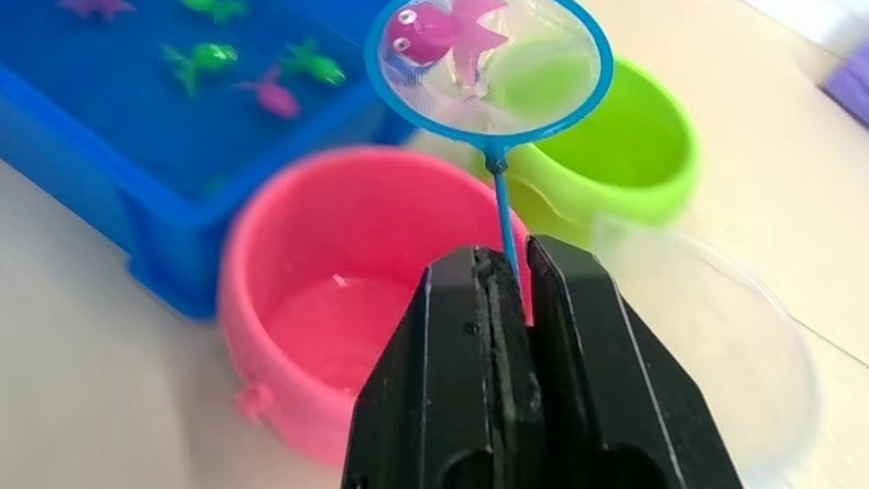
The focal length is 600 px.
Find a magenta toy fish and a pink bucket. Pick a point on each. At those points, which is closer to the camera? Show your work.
Magenta toy fish: at (425, 32), depth ≈ 18.5 cm
Pink bucket: at (334, 245), depth ≈ 24.3 cm
Comparison: 18.5 < 24.3
Answer: magenta toy fish
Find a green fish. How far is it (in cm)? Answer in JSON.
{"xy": [219, 8], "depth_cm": 34.6}
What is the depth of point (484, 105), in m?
0.18
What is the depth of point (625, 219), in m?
0.27
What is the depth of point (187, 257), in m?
0.21
